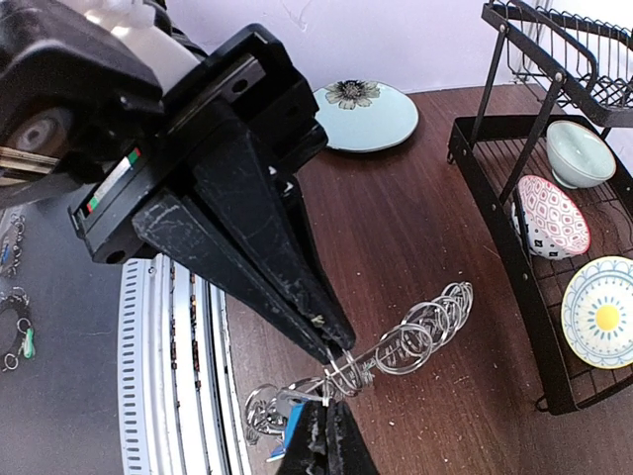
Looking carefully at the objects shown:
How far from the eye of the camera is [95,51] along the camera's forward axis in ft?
0.127

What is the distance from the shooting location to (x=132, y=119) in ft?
0.182

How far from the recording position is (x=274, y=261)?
9.7 cm

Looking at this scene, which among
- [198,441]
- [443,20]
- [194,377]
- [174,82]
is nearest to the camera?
[174,82]

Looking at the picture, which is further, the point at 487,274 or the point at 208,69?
the point at 487,274

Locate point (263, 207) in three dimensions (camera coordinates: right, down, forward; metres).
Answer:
(-0.016, -0.008, 0.094)

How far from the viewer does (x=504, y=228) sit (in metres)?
0.346

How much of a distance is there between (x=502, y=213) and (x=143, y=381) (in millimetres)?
463

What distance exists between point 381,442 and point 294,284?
0.928ft

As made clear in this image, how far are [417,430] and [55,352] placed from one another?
0.484 m

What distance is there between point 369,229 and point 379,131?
7.27 inches

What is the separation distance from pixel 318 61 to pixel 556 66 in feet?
1.466

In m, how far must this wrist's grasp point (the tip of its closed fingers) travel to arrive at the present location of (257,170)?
0.075

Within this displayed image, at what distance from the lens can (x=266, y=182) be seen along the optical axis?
9.5cm

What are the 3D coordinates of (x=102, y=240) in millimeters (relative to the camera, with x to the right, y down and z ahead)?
(-73, 2, 96)

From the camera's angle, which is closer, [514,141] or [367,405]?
[367,405]

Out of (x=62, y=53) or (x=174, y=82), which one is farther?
(x=174, y=82)

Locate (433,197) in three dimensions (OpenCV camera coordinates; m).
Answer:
(0.156, -0.051, 0.447)

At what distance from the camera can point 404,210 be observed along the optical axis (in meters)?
0.440

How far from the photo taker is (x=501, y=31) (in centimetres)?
26.1

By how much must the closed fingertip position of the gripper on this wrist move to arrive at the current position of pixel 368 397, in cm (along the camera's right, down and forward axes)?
(4.7, 11.4, 22.6)

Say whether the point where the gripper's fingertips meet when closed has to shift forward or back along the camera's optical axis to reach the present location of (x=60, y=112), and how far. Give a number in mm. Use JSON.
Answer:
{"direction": "back", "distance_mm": 53}

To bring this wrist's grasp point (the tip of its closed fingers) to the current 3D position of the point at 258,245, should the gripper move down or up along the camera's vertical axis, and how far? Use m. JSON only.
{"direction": "up", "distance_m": 0.051}

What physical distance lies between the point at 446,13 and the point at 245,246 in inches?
25.59

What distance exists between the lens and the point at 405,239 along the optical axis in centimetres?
41.5

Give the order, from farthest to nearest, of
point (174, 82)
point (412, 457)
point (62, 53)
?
point (412, 457) → point (174, 82) → point (62, 53)

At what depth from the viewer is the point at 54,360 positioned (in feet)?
1.148
